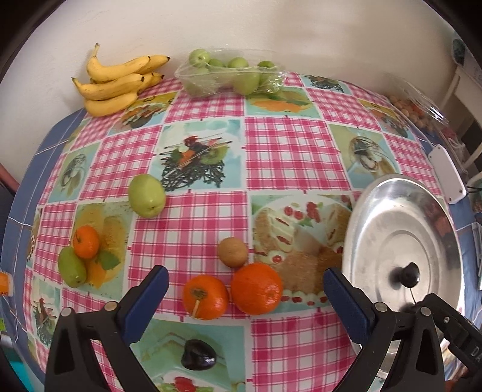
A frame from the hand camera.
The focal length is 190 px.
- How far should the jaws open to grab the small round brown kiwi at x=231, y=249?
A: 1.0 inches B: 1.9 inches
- A
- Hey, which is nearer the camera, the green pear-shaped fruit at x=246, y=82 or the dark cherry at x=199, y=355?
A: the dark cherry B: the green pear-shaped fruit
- A
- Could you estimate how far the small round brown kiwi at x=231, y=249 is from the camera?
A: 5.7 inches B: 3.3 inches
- A
